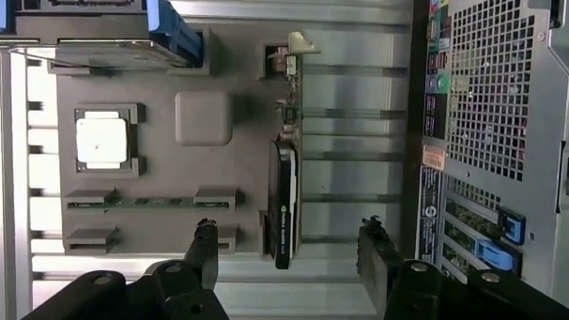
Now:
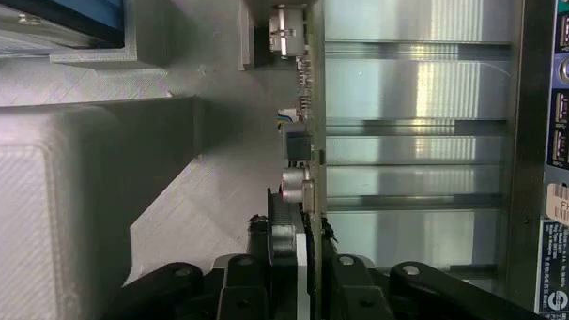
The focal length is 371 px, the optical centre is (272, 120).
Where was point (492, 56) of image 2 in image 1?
[398, 74]
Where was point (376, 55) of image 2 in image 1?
[333, 73]
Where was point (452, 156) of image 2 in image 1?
[375, 130]
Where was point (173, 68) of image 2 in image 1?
[219, 78]
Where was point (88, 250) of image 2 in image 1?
[230, 124]
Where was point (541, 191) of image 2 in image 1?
[420, 150]
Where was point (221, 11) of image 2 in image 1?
[247, 47]
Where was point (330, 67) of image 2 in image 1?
[306, 78]
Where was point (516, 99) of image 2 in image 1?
[407, 98]
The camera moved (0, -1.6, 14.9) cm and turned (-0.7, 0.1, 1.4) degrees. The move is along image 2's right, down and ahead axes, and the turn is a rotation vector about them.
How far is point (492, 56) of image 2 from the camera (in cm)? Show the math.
Same point in image 1: (398, 74)
Lens distortion: small
Corrected for the turn = (398, 74) rotated by (0.7, -0.1, -1.4) degrees = (396, 66)
Shift in x = 396 - 492 = -96 px
Pixels from centre = 396 - 272 = 124 px
Depth = (focal length × move right - pixels from centre × move ahead) / shift = (371 × 0 - 124 × 14.9) / (-96) = (0 - 1847.6) / (-96) = -1847.6 / (-96) = 19.2 cm
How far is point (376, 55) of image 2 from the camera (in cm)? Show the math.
Same point in image 1: (333, 73)
Lens distortion: small
Corrected for the turn = (333, 73) rotated by (0.7, -0.1, -1.4) degrees = (331, 67)
Shift in x = 331 - 376 = -45 px
Pixels from centre = 331 - 272 = 59 px
Depth = (focal length × move right - pixels from centre × move ahead) / shift = (371 × 0 - 59 × 14.9) / (-45) = (0 - 879.1) / (-45) = -879.1 / (-45) = 19.5 cm
